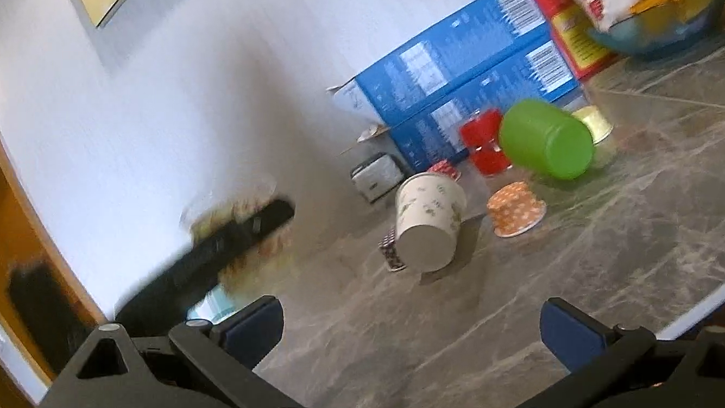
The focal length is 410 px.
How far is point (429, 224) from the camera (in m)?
0.338
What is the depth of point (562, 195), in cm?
33.0
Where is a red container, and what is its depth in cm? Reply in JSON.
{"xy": [484, 149], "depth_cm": 47.6}
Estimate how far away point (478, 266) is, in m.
0.319
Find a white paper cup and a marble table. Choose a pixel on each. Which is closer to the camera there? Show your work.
White paper cup: at (428, 217), depth: about 34.4 cm
Marble table: at (661, 223), depth: about 21.5 cm
Comparison: 21.5 < 34.4
Closer: marble table
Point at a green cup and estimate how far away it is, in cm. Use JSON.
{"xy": [547, 146], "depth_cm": 32.4}
